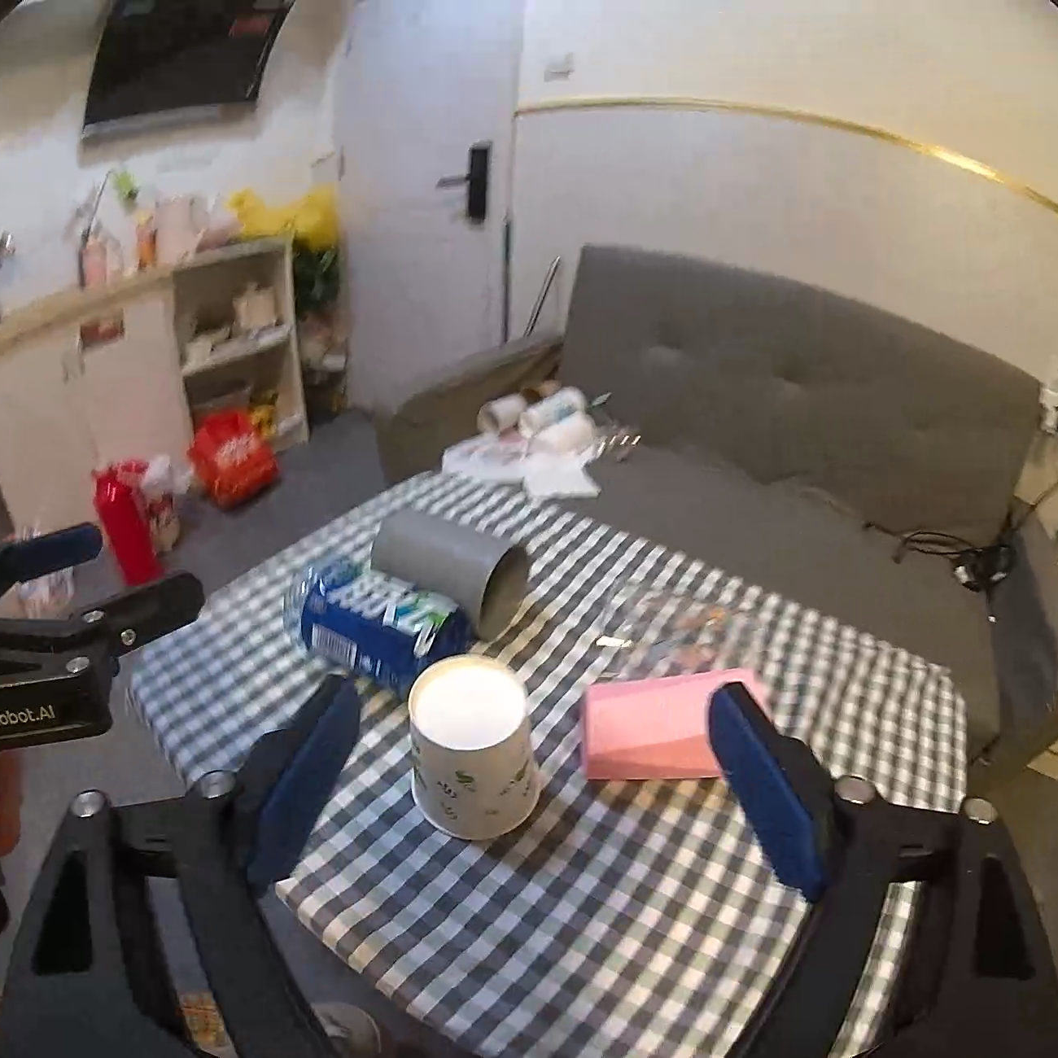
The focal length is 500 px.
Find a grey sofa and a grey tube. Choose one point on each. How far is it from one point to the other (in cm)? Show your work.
Grey sofa: at (780, 424), depth ≈ 97.8 cm
Grey tube: at (454, 570), depth ≈ 32.2 cm
Difference in the image plane ≈ 64.8 cm
Depth difference = 97.8 - 32.2 = 65.6 cm
Straight-line distance = sqrt(difference in the image plane^2 + depth difference^2) = sqrt(64.8^2 + 65.6^2) = 92.2 cm
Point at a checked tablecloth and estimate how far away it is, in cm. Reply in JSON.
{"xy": [618, 911], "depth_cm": 20.0}
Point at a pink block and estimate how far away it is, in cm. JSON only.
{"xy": [659, 723], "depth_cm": 24.1}
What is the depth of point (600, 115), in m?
0.946
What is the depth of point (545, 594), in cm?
39.7
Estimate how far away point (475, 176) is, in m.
1.214
